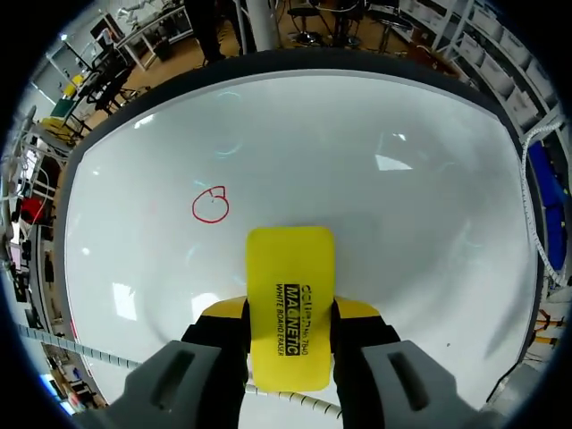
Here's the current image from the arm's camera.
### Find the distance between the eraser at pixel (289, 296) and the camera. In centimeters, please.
~9.1 cm.

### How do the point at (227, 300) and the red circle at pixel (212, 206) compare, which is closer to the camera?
The point at (227, 300).

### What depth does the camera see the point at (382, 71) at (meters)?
~0.161 m.

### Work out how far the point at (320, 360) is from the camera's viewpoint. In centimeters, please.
~8.2 cm.

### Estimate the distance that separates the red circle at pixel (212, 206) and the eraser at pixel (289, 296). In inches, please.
~3.6 in.

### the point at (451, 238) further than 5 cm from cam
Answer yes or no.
Yes.

